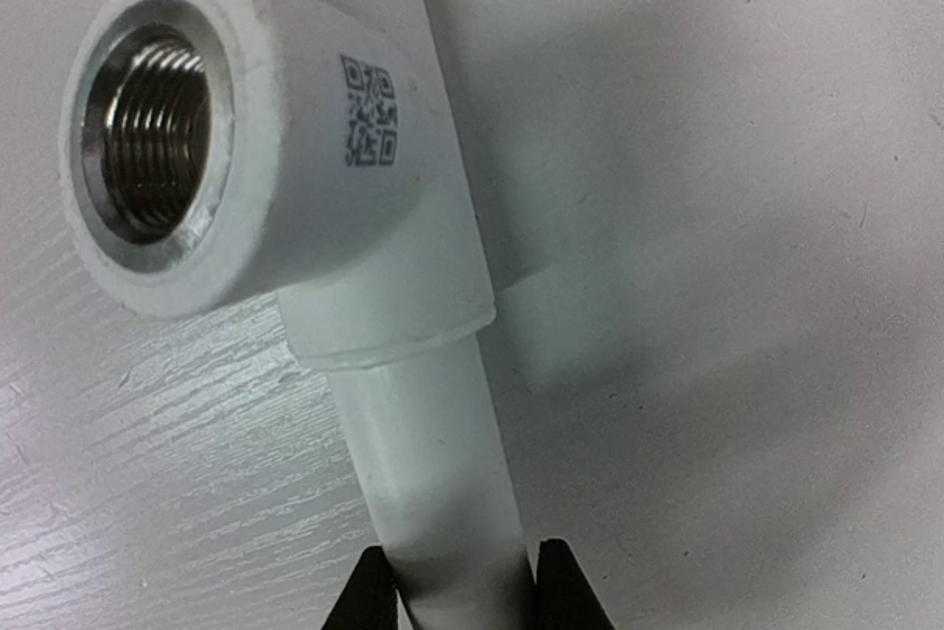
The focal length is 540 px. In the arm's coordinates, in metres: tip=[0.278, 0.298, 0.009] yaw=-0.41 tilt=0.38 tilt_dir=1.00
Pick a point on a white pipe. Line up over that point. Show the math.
White pipe: at (425, 450)
Where the gripper would land: (479, 563)
Error right in the image: about -0.009 m
Error up in the image: about 0.030 m
Image right, in the arm's axes = (cos(yaw), sin(yaw)) = (cos(-0.41), sin(-0.41)) = (0.917, -0.399)
Image up, in the arm's axes = (-sin(yaw), cos(yaw)) = (0.399, 0.917)
Move = error right * image right + error up * image up = -0.009 * (0.917, -0.399) + 0.030 * (0.399, 0.917) = (0.004, 0.031) m
Target = tip + move = (0.278, 0.298) + (0.004, 0.031) = (0.282, 0.329) m
Length of the move = sqrt(0.004^2 + 0.031^2) = 0.031 m
Lined up before the move (within 0.02 m)? 0.031 >= 0.02, so no
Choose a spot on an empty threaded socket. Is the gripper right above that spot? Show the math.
Empty threaded socket: at (145, 115)
Where the gripper would land: (479, 563)
Error right in the image: about -0.038 m
Error up in the image: about 0.074 m
Image right, in the arm's axes = (cos(yaw), sin(yaw)) = (cos(-0.41), sin(-0.41)) = (0.917, -0.399)
Image up, in the arm's axes = (-sin(yaw), cos(yaw)) = (0.399, 0.917)
Move = error right * image right + error up * image up = -0.038 * (0.917, -0.399) + 0.074 * (0.399, 0.917) = (-0.005, 0.083) m
Target = tip + move = (0.278, 0.298) + (-0.005, 0.083) = (0.273, 0.381) m
Length of the move = sqrt((-0.005)^2 + 0.083^2) = 0.083 m
Lined up (within 0.02 m)? 0.083 >= 0.02, so no
